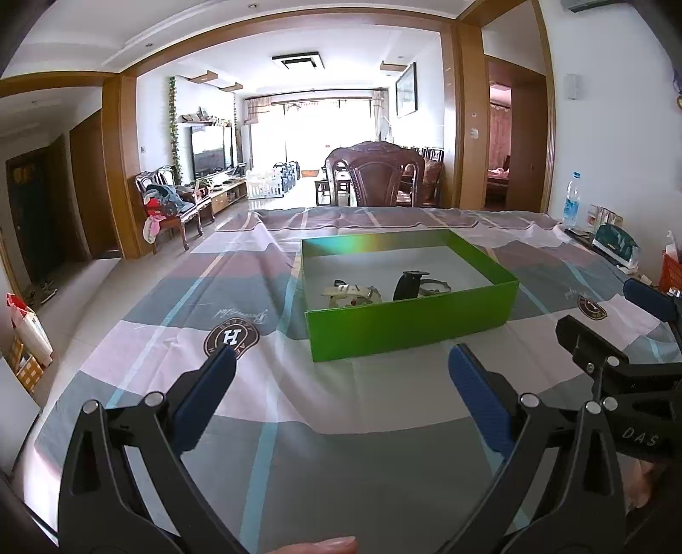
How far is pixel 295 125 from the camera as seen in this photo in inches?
199.82

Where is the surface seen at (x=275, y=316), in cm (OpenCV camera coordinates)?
(-9.4, 6.6, 36.1)

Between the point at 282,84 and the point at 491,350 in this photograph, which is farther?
the point at 282,84

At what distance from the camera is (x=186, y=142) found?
10.694 feet

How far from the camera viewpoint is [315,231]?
682 millimetres

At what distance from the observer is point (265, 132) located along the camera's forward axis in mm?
5105

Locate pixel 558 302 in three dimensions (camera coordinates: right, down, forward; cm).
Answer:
(39.3, 5.9, 35.2)

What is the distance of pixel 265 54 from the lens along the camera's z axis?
2782 millimetres

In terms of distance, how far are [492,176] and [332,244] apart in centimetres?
473.5

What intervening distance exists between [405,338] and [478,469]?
0.171m

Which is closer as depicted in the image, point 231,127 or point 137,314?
point 137,314

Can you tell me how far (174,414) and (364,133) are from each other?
19.682 feet

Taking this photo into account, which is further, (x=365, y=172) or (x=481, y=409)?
(x=365, y=172)

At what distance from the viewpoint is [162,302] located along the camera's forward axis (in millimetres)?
390

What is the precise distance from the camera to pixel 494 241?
591mm

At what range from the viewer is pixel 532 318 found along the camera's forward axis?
0.327 m

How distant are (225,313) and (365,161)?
95.7 centimetres

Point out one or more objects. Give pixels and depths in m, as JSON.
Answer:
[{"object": "checked tablecloth", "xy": [299, 448], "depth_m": 0.189}]
